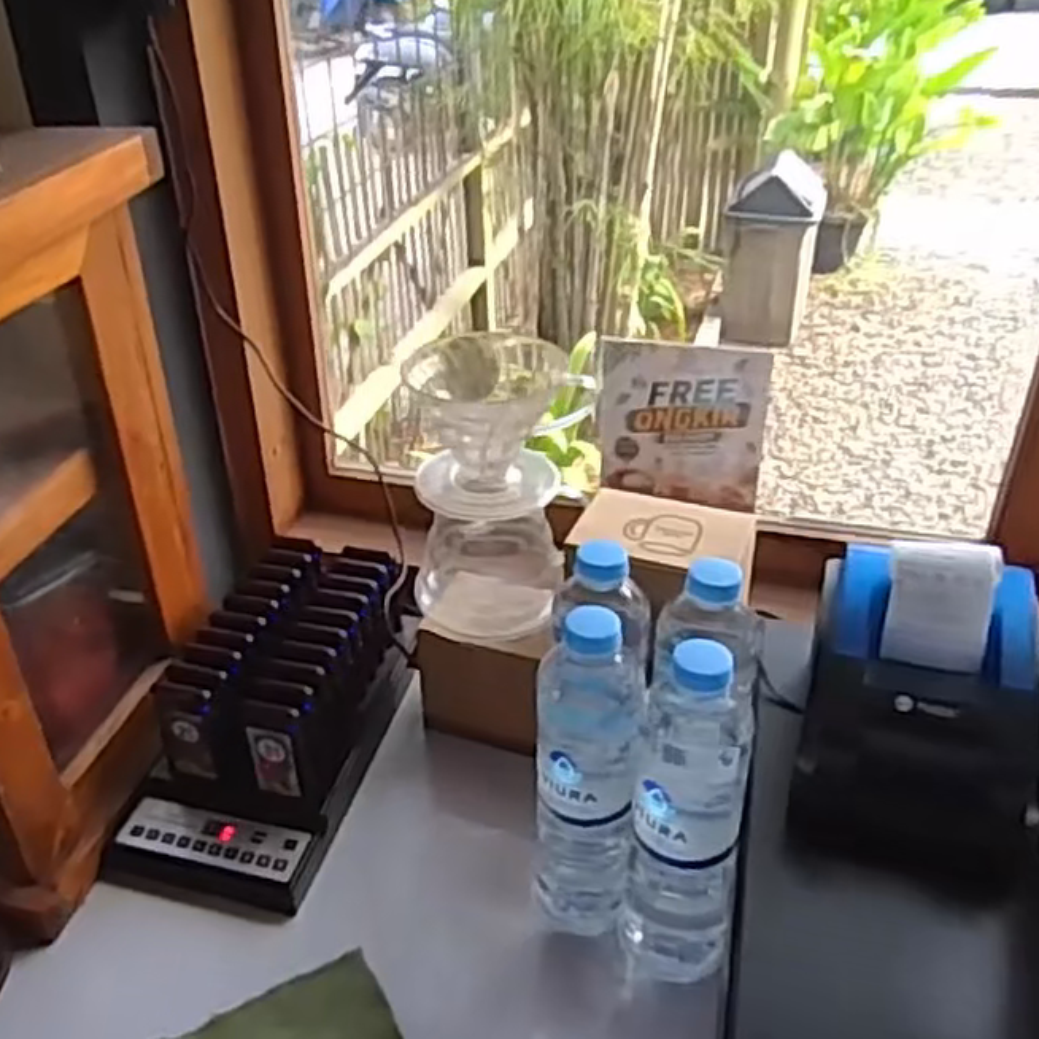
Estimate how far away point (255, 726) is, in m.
0.741
